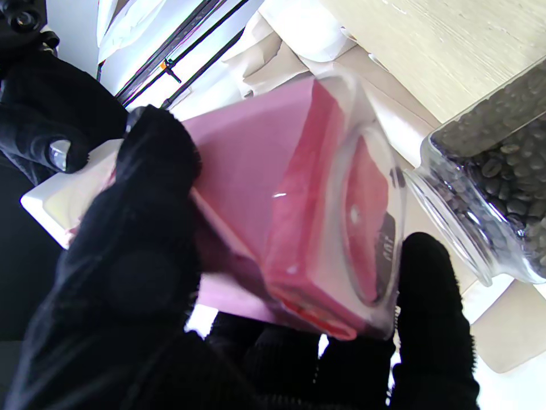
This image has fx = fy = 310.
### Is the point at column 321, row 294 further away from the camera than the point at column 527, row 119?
No

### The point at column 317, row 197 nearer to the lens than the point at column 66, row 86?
Yes

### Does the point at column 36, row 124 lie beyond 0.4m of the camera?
No

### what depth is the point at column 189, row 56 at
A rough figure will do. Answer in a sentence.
I'd say 1.48m.

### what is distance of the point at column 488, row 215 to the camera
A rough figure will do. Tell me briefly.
About 0.17m from the camera.

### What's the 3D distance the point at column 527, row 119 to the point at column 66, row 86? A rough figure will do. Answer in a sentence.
I'd say 0.28m.

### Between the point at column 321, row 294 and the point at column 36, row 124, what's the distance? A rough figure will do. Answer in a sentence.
It comes to 0.19m.

